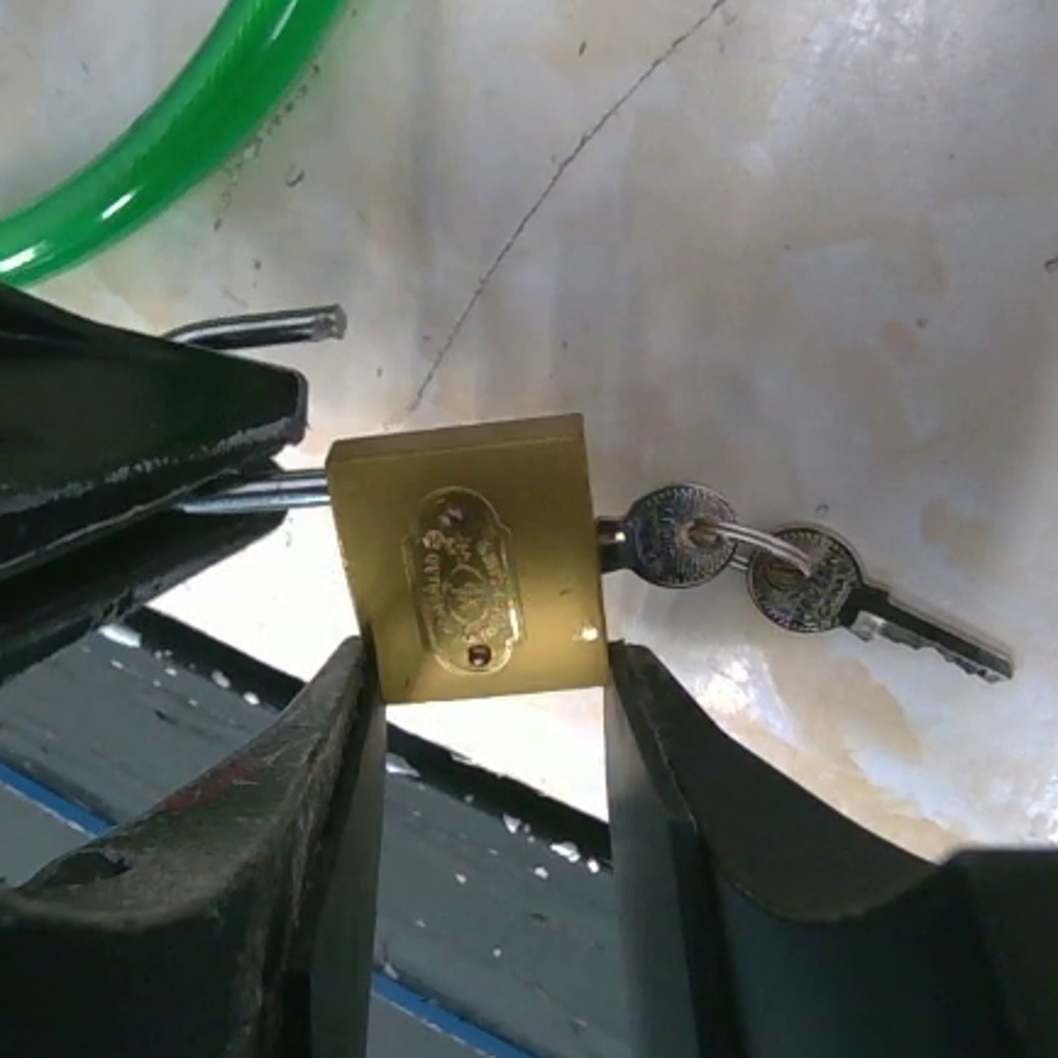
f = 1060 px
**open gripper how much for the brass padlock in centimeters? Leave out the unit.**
3.0

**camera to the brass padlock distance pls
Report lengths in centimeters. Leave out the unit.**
12.5

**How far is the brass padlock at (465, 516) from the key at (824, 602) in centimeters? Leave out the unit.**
4.8

